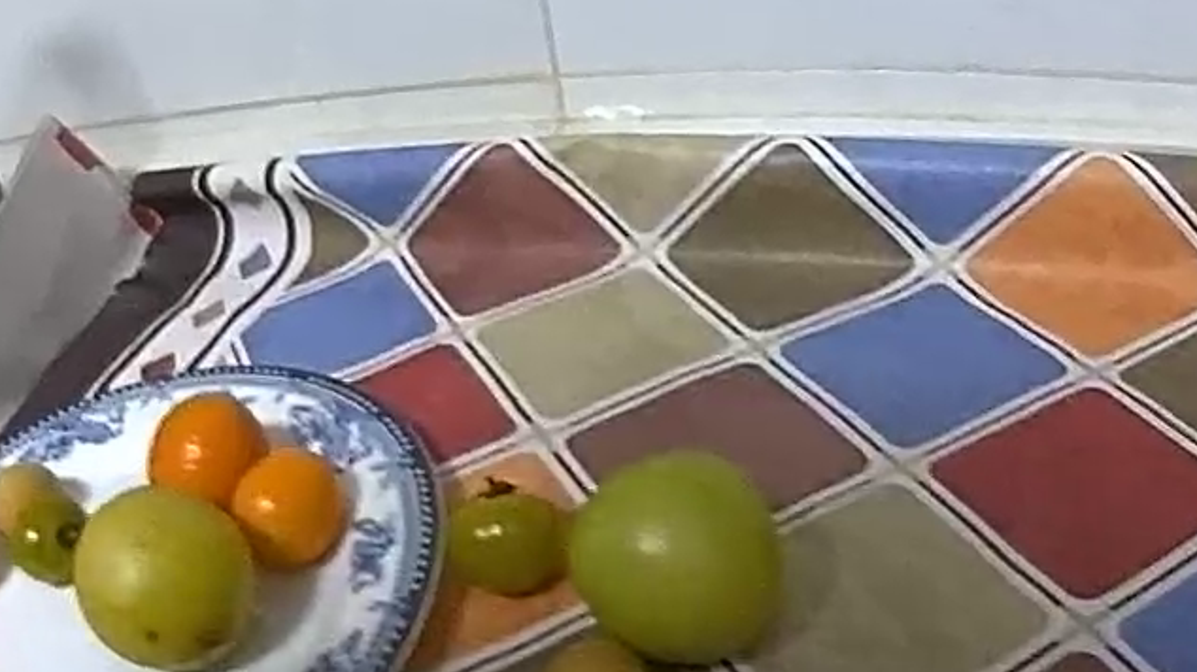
Starting at the big green apple at (678, 559) and applying the offset to the yellow-green apple at (161, 574) twice, on which side of the yellow-green apple at (161, 574) do you land, right or left?
1: right
2: left
2

If the wrist rolled 180 degrees so the camera is upside down, would the yellow-green apple at (161, 574) show up to the right or left of the small green tomato at (505, 540)?
1: left
2: right
2

